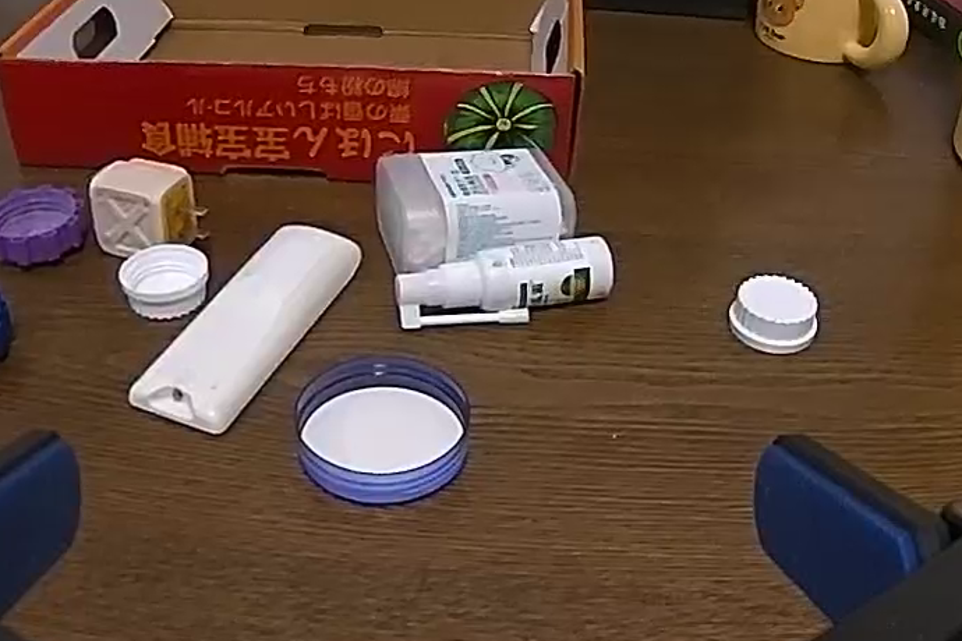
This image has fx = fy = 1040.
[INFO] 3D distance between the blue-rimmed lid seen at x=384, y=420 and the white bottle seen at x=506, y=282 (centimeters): 9
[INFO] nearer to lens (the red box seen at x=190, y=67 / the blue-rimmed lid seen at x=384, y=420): blue-rimmed lid
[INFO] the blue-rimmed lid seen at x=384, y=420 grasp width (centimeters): 7
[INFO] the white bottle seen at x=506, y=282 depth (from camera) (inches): 18
